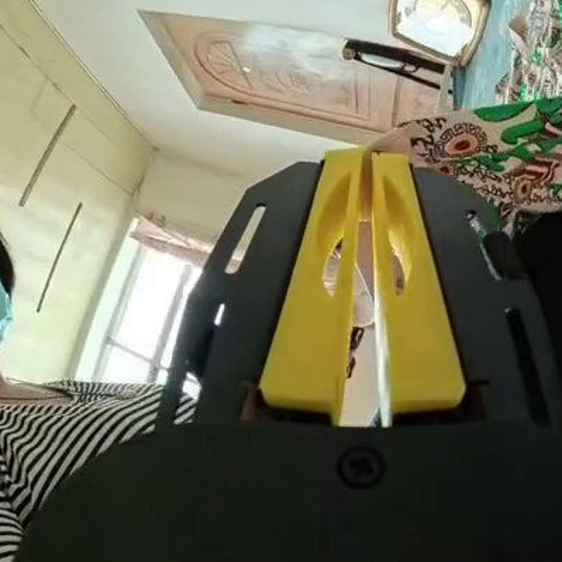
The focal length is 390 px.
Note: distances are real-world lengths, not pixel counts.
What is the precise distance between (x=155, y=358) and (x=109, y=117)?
2.330m

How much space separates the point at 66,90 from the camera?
8.668ft

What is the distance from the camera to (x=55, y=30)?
7.417ft

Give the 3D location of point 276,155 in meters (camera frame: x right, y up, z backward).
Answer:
(-0.053, 1.019, -3.162)

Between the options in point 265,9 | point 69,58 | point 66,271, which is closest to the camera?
point 265,9

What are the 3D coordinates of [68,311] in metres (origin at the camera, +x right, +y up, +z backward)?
(-2.059, -0.400, -3.690)

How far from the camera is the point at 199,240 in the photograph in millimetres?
3732

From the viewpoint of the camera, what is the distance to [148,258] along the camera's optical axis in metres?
4.156

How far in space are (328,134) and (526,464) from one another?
2708 mm

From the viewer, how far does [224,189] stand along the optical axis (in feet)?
12.369

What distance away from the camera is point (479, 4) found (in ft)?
3.118

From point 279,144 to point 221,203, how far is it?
1050mm

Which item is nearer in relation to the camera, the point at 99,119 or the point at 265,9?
the point at 265,9

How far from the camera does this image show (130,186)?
386.5 cm

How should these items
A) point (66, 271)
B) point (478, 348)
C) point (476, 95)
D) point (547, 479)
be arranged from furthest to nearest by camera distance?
point (66, 271)
point (476, 95)
point (478, 348)
point (547, 479)

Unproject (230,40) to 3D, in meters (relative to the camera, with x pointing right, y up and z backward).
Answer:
(-0.337, 1.310, -1.937)

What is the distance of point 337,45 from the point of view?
1687 mm

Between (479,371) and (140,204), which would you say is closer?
(479,371)

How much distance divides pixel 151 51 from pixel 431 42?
1.818 meters

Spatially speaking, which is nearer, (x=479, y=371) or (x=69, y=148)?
(x=479, y=371)

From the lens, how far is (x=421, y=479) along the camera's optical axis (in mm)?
51

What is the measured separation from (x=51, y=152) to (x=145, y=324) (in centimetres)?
194.0

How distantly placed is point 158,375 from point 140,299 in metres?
0.788
